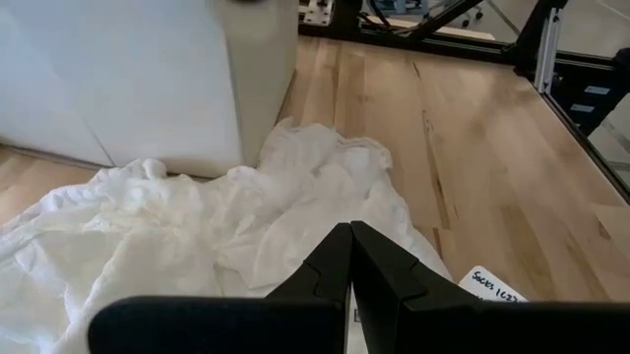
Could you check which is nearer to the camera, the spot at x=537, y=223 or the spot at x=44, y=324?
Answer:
That's the spot at x=44, y=324.
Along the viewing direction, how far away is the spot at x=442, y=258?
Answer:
Its depth is about 301 millimetres.
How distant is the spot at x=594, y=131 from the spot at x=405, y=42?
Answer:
Straight line: 491 millimetres.
